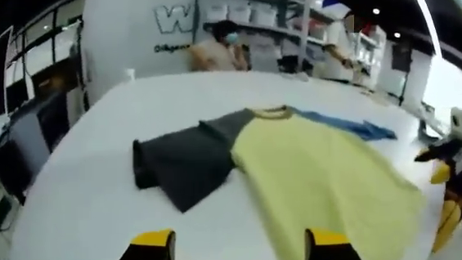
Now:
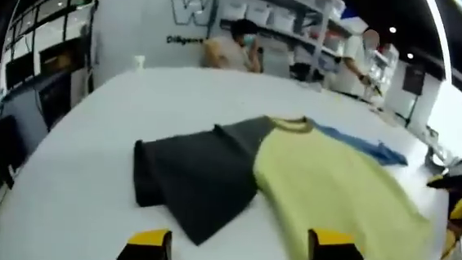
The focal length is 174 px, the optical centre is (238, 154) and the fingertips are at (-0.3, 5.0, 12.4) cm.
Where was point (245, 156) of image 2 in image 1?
[226, 144]
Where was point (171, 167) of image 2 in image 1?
[162, 157]
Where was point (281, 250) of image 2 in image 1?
[261, 229]
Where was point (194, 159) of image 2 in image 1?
[182, 150]
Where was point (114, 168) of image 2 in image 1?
[116, 165]
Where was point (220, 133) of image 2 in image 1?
[204, 128]
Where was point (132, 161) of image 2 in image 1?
[132, 157]
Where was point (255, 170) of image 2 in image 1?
[234, 154]
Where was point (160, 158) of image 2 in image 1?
[154, 152]
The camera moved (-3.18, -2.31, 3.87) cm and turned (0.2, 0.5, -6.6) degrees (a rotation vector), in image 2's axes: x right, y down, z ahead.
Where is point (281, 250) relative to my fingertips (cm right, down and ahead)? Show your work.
Same point in image 1: (261, 229)
Lens distortion: too large to triangulate
Estimated depth ≈ 14.9 cm
Right of the camera ≈ 4.3 cm
Down from the camera ≈ 9.4 cm
Offset = (right, down, depth) - fingertips = (4.3, 9.4, 14.9) - (-0.3, 5.0, 12.4) = (4.6, 4.4, 2.5) cm
Between the fingers? no
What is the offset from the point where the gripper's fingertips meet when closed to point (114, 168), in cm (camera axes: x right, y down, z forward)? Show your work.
Same point in image 1: (116, 165)
Lens distortion: too large to triangulate
Estimated depth ≈ 19.1 cm
Right of the camera ≈ -16.7 cm
Down from the camera ≈ 1.9 cm
Offset = (right, down, depth) - fingertips = (-16.7, 1.9, 19.1) - (-0.3, 5.0, 12.4) = (-16.4, -3.1, 6.7) cm
Between the fingers? no
